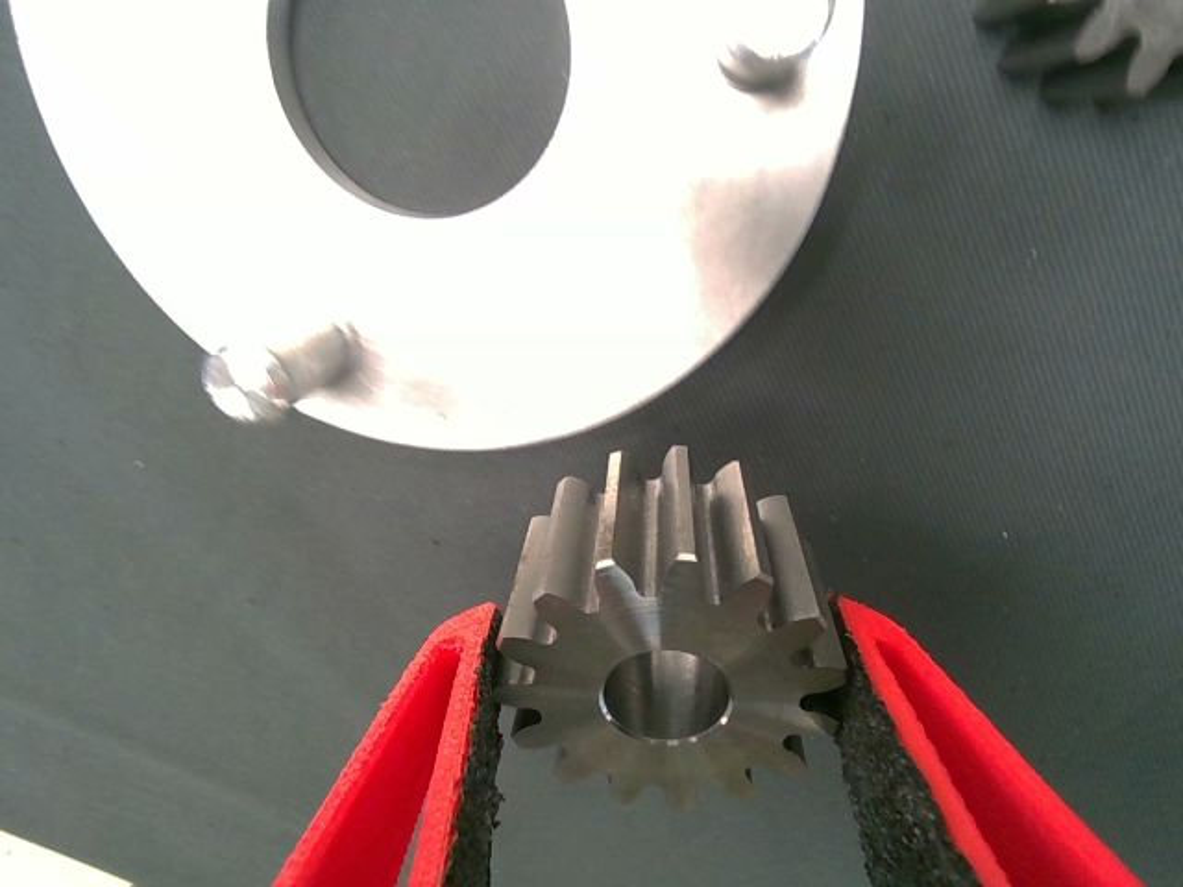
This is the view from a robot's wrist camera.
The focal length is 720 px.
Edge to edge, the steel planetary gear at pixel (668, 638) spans 3.7 centimetres.
